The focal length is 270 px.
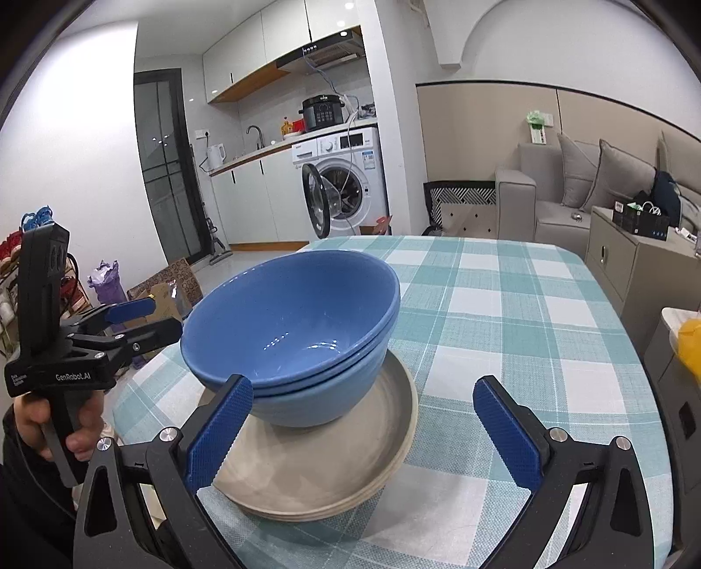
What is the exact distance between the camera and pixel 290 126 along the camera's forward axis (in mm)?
1945

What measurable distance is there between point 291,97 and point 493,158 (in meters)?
1.850

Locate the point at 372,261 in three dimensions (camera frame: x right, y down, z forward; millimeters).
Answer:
(8, -34, 218)

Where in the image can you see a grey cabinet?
[627,263]

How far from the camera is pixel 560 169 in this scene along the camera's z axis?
1.213m

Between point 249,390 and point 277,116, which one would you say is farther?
point 277,116

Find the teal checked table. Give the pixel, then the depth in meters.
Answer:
(504, 307), 0.344 meters

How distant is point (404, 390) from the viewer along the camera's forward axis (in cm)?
20.9

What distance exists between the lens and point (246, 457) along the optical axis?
0.606 ft

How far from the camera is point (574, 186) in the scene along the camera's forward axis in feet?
3.626

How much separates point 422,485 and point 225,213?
9.142ft

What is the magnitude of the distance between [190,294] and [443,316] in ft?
5.675

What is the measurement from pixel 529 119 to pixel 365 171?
118.7 cm

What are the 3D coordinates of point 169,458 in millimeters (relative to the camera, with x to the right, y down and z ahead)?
(-54, 43, 51)

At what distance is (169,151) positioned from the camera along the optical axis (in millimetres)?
1698

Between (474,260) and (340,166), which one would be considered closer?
(474,260)

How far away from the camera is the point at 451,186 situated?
1.760 meters

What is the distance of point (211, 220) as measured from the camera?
2.303 meters

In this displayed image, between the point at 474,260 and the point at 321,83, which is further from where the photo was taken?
the point at 321,83
